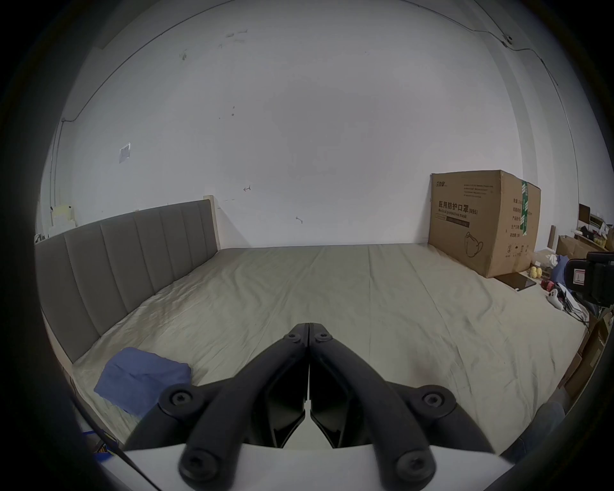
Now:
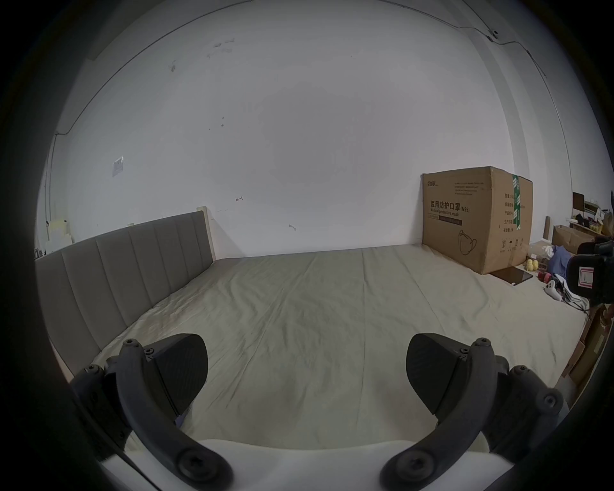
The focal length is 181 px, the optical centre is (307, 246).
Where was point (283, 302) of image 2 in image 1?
[288, 294]
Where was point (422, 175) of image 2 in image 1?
[432, 175]
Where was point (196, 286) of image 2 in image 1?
[200, 275]
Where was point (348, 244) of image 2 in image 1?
[354, 240]
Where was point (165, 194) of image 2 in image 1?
[172, 181]
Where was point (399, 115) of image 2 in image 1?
[411, 113]
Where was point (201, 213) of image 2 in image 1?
[208, 201]
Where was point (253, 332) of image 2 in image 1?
[257, 323]
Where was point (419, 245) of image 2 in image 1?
[425, 245]
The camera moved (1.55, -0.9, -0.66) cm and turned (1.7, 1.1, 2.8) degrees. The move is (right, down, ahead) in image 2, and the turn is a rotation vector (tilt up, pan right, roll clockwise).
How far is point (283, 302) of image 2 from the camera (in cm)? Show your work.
Match in image 1: (288, 294)
Lens distortion: small
Without the rotation = (288, 294) rotated by (-1.7, -1.1, -2.8) degrees = (287, 301)
Disparity in x = 287 - 283 = 4 px, too small to triangulate
Depth: about 60.6 cm
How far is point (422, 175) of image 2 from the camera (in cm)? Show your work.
Match in image 1: (432, 175)
Lens distortion: too large to triangulate
Depth: about 103.6 cm
